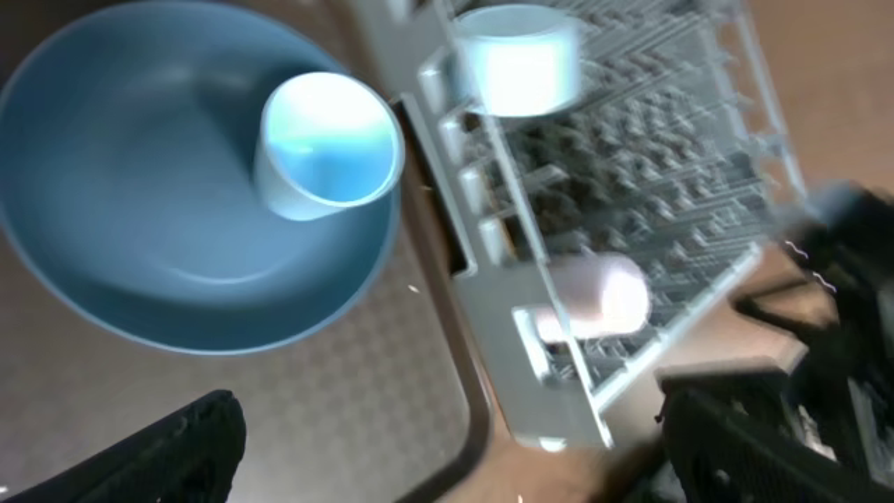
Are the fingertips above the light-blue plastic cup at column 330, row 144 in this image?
No.
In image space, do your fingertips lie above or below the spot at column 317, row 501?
The fingertips appear above the spot at column 317, row 501 in the picture.
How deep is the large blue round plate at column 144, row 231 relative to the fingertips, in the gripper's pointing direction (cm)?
The large blue round plate at column 144, row 231 lies ahead of the gripper tips, along the gripper axis, by 17.1 cm.
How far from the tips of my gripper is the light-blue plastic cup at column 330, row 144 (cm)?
From the end effector fingertips to the light-blue plastic cup at column 330, row 144 it is 23.9 cm.
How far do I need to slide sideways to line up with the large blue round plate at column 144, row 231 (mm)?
The lateral move that lines the hand up with the large blue round plate at column 144, row 231 is 179 mm left.
